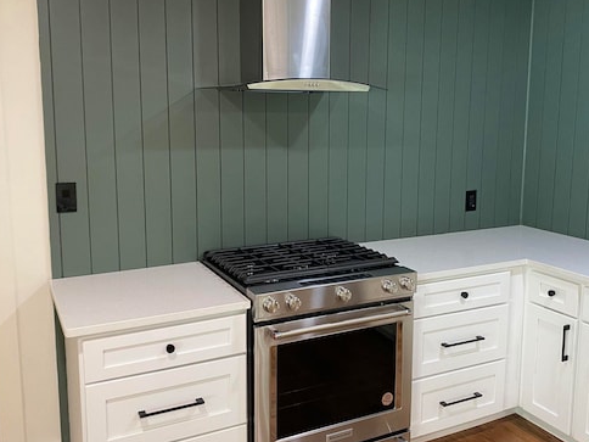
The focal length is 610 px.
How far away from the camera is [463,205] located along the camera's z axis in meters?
3.38

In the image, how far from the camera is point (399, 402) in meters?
2.54

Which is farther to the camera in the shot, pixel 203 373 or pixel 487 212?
pixel 487 212

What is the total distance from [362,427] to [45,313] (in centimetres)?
135

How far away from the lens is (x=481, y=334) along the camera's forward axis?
2.78 m

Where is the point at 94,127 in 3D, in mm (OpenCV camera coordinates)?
(-803, -377, 2461)

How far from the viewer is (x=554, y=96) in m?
3.29

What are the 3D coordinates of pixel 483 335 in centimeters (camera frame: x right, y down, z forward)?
(87, 53, 278)

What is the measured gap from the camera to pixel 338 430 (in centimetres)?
242

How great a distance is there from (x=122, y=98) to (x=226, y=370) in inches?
46.1

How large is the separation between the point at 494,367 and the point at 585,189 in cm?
110

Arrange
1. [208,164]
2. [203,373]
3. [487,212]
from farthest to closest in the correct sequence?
[487,212] > [208,164] > [203,373]

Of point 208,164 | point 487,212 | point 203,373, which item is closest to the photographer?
point 203,373

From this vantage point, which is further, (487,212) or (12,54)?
(487,212)

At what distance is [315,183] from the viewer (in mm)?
2954

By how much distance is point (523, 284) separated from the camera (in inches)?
112

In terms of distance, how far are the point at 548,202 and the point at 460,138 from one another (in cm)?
64

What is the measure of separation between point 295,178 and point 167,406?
122 cm

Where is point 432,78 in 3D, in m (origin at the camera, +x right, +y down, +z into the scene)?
(0.73, -0.75, 3.16)

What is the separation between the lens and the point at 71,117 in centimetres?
241

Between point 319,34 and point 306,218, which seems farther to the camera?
point 306,218

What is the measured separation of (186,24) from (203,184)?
2.24 ft

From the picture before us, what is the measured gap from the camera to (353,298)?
7.67ft
